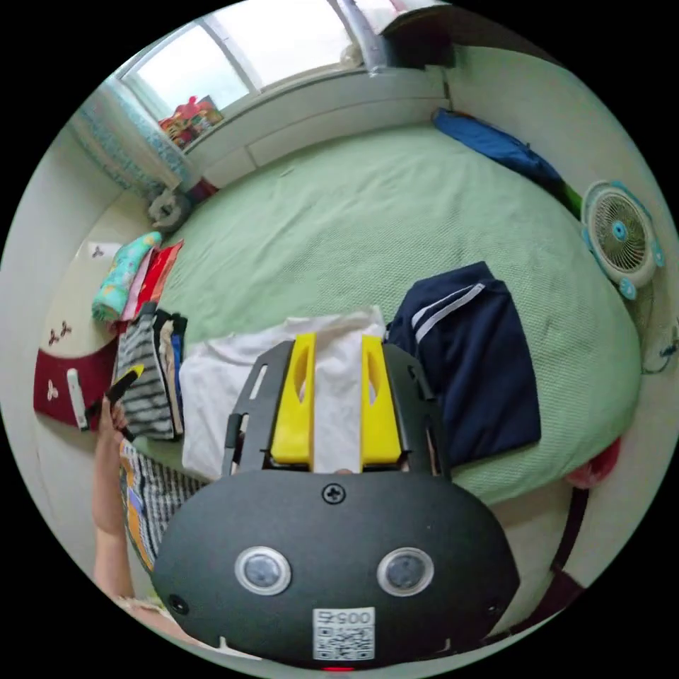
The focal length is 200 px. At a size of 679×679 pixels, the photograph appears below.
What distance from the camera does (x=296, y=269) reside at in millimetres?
449

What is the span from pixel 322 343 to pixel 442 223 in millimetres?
384

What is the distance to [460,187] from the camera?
40.1 cm

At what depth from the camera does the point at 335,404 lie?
1.044ft

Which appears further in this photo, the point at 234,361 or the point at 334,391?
the point at 234,361

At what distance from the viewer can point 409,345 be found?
268mm

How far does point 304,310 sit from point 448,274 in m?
0.288

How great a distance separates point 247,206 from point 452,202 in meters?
0.821

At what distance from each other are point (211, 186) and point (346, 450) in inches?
67.88

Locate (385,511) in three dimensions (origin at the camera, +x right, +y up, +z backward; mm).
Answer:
(12, -44, -40)

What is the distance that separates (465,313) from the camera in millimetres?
277

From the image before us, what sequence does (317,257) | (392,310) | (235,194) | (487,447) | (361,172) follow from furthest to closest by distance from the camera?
(235,194)
(361,172)
(317,257)
(392,310)
(487,447)

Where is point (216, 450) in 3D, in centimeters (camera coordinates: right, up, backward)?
(-29.1, -24.7, -37.0)

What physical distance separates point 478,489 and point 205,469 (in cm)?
58.7

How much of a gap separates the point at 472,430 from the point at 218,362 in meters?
0.541

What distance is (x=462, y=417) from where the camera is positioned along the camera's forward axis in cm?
23.8

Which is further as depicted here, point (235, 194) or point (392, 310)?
point (235, 194)

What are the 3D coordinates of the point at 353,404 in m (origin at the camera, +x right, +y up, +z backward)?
(0.021, -0.096, -0.309)

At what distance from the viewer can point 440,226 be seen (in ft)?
1.210

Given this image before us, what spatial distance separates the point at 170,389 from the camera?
426 millimetres

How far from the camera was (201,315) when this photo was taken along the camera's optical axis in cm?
52.1

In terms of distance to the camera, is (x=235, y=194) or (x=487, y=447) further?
(x=235, y=194)

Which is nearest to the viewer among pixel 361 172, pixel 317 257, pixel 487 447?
pixel 487 447
